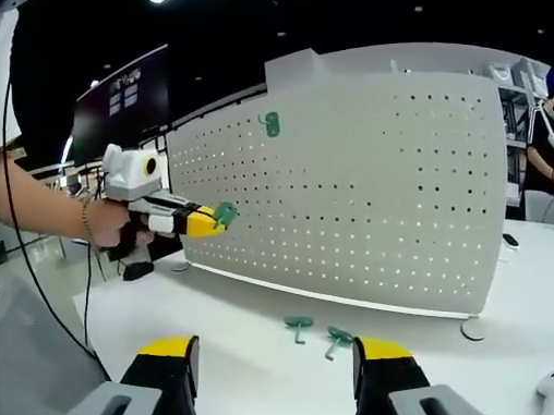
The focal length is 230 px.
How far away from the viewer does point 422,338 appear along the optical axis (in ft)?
0.804

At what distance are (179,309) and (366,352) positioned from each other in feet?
1.352

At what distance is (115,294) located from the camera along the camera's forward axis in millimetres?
446

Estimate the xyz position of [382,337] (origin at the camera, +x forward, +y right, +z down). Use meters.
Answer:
(0.271, 0.156, 0.184)

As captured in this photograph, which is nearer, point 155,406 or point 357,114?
point 155,406

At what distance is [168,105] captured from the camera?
2.171 feet

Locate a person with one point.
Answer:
[548,137]

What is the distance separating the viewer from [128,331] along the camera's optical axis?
309mm

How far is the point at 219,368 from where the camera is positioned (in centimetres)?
24.3

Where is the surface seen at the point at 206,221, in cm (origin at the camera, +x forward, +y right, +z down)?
(27.4, -8.6, 1.7)

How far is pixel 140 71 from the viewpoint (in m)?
0.647

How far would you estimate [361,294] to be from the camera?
1.165 feet

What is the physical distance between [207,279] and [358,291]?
1.147 feet

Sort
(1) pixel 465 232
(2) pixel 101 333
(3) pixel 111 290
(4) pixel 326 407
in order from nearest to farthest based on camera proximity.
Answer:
(4) pixel 326 407 < (1) pixel 465 232 < (2) pixel 101 333 < (3) pixel 111 290

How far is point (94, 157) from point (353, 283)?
1.056 meters

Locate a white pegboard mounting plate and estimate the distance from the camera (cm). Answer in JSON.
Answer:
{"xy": [389, 181], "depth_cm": 30.2}

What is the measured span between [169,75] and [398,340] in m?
0.942

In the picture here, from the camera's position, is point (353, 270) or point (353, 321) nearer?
point (353, 321)

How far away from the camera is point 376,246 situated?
329 mm
